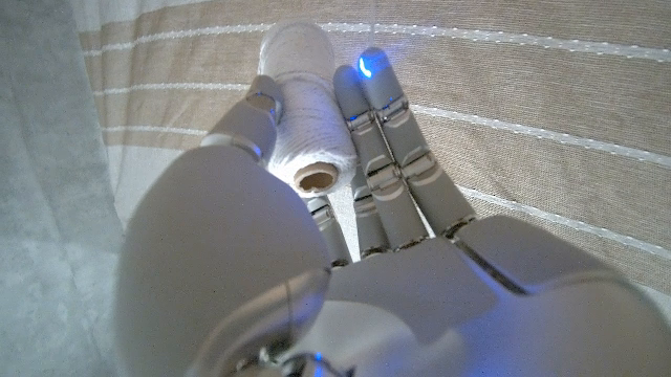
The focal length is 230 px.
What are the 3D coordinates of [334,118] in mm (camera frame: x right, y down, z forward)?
(2, -36, 119)

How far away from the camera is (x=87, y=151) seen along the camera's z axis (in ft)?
2.734

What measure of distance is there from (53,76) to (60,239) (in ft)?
1.640

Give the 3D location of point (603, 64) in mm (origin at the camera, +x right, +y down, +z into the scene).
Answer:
(358, -157, 306)

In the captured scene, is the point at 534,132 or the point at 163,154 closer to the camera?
the point at 534,132

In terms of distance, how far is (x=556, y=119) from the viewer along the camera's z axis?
13.27 inches

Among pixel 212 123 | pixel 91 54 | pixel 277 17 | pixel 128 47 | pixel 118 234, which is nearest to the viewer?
pixel 277 17

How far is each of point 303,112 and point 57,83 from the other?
1.085 metres

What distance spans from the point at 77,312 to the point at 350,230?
1166 millimetres

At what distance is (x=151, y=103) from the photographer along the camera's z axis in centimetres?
67.7

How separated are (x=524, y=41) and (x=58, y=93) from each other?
47.85 inches

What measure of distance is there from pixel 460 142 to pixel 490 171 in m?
0.063

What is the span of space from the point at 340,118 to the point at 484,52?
36.0 cm

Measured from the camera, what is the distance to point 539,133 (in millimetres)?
348

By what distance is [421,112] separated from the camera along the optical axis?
1.321ft

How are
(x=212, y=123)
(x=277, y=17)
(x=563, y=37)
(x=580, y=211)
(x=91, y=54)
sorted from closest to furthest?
(x=563, y=37) → (x=580, y=211) → (x=277, y=17) → (x=212, y=123) → (x=91, y=54)

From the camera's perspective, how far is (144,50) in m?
0.634

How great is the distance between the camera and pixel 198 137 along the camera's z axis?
0.635m

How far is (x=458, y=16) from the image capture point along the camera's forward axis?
0.352 m

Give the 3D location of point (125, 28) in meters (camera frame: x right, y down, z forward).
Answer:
(-0.566, -0.421, 0.644)

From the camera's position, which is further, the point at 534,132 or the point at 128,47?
the point at 128,47

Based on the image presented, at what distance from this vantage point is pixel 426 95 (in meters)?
0.394

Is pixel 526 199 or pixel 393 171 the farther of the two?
pixel 526 199
